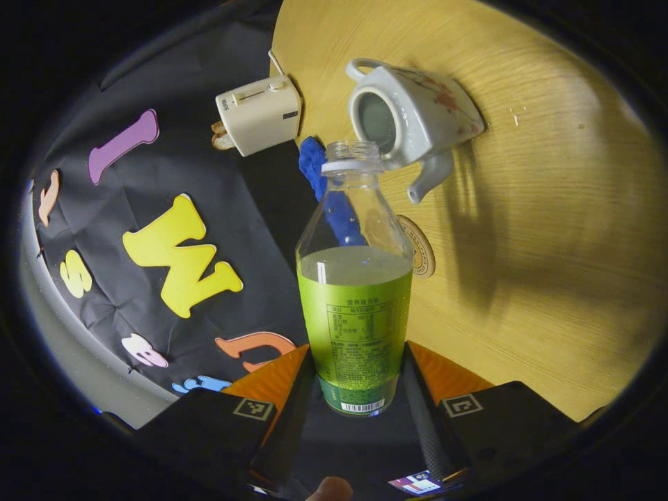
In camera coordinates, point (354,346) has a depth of 9.2 cm.
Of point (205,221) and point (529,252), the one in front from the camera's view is point (529,252).
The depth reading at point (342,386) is 10.3 cm.
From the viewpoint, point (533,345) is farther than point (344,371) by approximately 2.6 cm.
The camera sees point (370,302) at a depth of 8.6 cm.
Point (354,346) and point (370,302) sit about 2.7 cm from each other.
